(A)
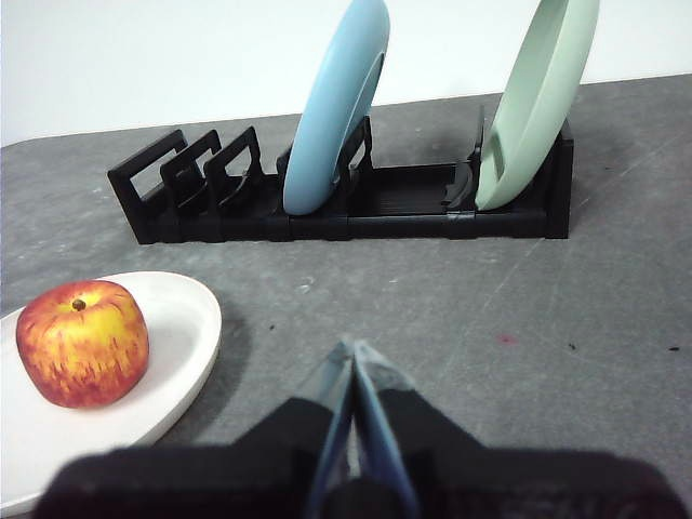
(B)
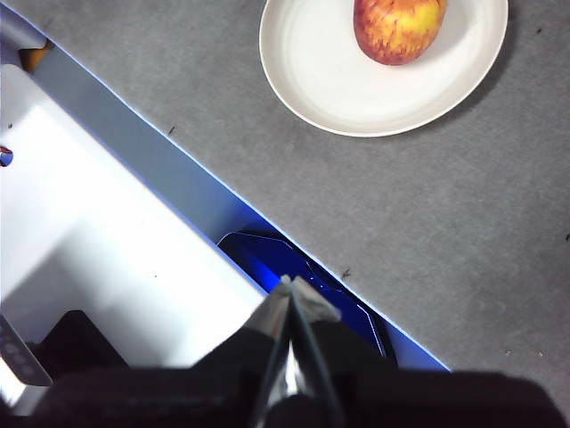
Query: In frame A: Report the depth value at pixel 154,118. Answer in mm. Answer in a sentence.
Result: Relative to the camera, pixel 154,118 sits at a depth of 883mm.
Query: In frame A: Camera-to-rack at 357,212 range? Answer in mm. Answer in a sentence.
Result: The rack at 357,212 appears at a camera distance of 453mm.
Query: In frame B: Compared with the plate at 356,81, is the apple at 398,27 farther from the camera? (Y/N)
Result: N
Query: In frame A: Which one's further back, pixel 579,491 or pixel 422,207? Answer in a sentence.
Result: From the camera's viewpoint, the farther of pixel 579,491 and pixel 422,207 is pixel 422,207.
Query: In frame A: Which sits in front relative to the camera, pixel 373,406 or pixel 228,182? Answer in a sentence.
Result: Between pixel 373,406 and pixel 228,182, the one closer to the camera is pixel 373,406.
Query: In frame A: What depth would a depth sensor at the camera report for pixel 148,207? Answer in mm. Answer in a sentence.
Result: The photo places pixel 148,207 at a depth of 492mm.
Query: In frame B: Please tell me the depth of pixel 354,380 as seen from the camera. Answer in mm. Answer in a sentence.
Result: Pixel 354,380 has a depth from the camera of 62mm.
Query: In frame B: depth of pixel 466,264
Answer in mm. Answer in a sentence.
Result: Pixel 466,264 lies at roughly 311mm from the camera.
